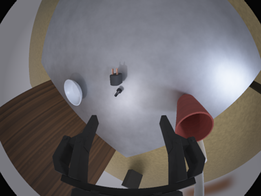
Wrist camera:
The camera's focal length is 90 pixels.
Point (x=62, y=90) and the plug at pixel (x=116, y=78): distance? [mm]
352 mm

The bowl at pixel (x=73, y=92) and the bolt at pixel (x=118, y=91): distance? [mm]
232 mm

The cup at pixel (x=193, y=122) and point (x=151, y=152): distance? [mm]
1682 mm

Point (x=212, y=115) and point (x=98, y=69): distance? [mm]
374 mm

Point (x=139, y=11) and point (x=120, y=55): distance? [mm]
129 mm

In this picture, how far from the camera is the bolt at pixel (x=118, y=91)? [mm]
255 mm

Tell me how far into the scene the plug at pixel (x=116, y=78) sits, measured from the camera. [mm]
217 mm

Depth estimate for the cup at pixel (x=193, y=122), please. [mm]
182 mm

